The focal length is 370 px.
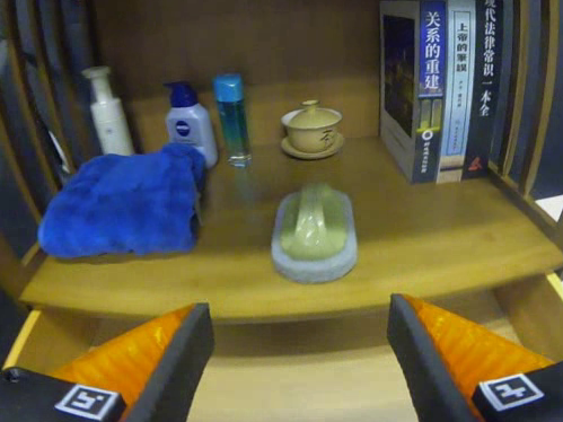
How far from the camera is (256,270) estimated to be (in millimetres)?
328

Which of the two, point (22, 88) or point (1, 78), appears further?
point (22, 88)

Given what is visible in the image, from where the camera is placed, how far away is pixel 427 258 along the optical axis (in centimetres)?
31.4

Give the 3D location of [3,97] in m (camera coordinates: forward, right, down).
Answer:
(0.274, -0.280, -0.115)

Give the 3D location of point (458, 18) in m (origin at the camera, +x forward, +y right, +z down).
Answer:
(0.294, 0.180, -0.218)

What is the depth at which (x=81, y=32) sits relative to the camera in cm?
40.6

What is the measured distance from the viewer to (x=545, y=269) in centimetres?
27.4

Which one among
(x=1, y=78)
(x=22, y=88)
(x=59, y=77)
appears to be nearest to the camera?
(x=1, y=78)

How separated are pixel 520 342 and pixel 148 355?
1.280 feet

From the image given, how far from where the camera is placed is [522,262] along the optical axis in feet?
0.937

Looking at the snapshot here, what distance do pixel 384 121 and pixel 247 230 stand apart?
0.290 meters

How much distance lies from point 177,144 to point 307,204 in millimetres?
190

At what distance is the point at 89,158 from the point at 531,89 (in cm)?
55.7

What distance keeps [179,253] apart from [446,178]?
0.319 metres

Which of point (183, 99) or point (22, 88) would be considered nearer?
point (22, 88)

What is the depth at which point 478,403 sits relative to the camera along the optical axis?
0.070m

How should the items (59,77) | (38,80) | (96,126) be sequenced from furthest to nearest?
(96,126) → (59,77) → (38,80)

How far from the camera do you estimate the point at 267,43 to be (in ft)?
1.532

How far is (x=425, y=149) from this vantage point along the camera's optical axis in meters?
0.396

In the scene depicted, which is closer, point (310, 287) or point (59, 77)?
point (310, 287)

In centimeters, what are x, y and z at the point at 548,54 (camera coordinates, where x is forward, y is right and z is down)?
(24.1, 24.4, -15.3)

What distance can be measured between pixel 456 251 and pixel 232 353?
264 millimetres

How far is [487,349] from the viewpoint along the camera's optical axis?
0.318ft
